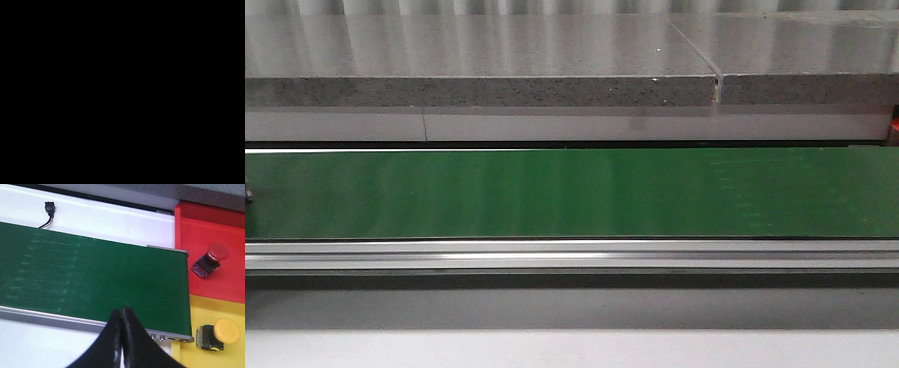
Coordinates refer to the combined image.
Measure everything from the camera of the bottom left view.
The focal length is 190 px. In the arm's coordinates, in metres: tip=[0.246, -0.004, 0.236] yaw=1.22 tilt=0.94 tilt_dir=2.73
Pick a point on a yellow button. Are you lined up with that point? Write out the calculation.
Yellow button: at (224, 331)
Going straight down, the gripper lands at: (115, 362)
Error right in the picture: about 0.155 m
Error up in the picture: about 0.039 m
Picture right, in the arm's axes = (cos(yaw), sin(yaw)) = (cos(1.22), sin(1.22)) = (0.344, 0.939)
Picture up, in the arm's axes = (-sin(yaw), cos(yaw)) = (-0.939, 0.344)
Move = error right * picture right + error up * picture up = 0.155 * (0.344, 0.939) + 0.039 * (-0.939, 0.344) = (0.017, 0.159) m
New position = tip + move = (0.246, -0.004) + (0.017, 0.159) = (0.263, 0.155) m
Distance to move = sqrt(0.017^2 + 0.159^2) = 0.160 m
Lined up (within 0.02 m)? 0.160 >= 0.02, so no
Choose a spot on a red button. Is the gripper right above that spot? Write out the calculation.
Red button: at (214, 255)
Going straight down, the gripper lands at: (115, 362)
Error right in the picture: about 0.178 m
Error up in the picture: about 0.176 m
Picture right, in the arm's axes = (cos(yaw), sin(yaw)) = (cos(1.22), sin(1.22)) = (0.344, 0.939)
Picture up, in the arm's axes = (-sin(yaw), cos(yaw)) = (-0.939, 0.344)
Move = error right * picture right + error up * picture up = 0.178 * (0.344, 0.939) + 0.176 * (-0.939, 0.344) = (-0.104, 0.228) m
New position = tip + move = (0.246, -0.004) + (-0.104, 0.228) = (0.142, 0.224) m
Distance to move = sqrt((-0.104)^2 + 0.228^2) = 0.251 m
Lined up (within 0.02 m)? 0.251 >= 0.02, so no
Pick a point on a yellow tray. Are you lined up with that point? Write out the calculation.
Yellow tray: at (229, 310)
Going straight down, the gripper lands at: (115, 362)
Error right in the picture: about 0.220 m
Error up in the picture: about 0.099 m
Picture right, in the arm's axes = (cos(yaw), sin(yaw)) = (cos(1.22), sin(1.22)) = (0.344, 0.939)
Picture up, in the arm's axes = (-sin(yaw), cos(yaw)) = (-0.939, 0.344)
Move = error right * picture right + error up * picture up = 0.220 * (0.344, 0.939) + 0.099 * (-0.939, 0.344) = (-0.017, 0.241) m
New position = tip + move = (0.246, -0.004) + (-0.017, 0.241) = (0.229, 0.237) m
Distance to move = sqrt((-0.017)^2 + 0.241^2) = 0.242 m
Lined up (within 0.02 m)? 0.242 >= 0.02, so no
